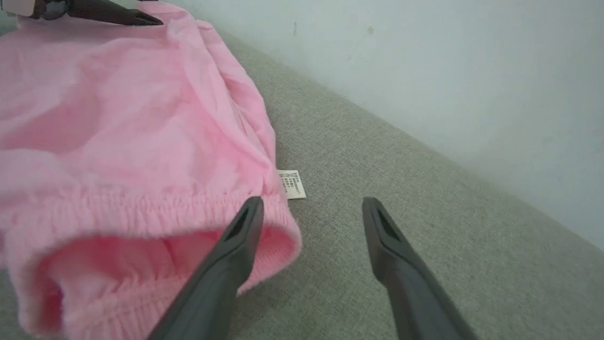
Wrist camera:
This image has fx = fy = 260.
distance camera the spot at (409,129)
40.9 cm
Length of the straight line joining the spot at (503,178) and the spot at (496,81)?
14.2 cm
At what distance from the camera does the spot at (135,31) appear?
26.6 cm
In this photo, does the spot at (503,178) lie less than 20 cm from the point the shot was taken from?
no
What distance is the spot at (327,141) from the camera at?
24.0 cm
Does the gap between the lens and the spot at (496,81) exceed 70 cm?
no
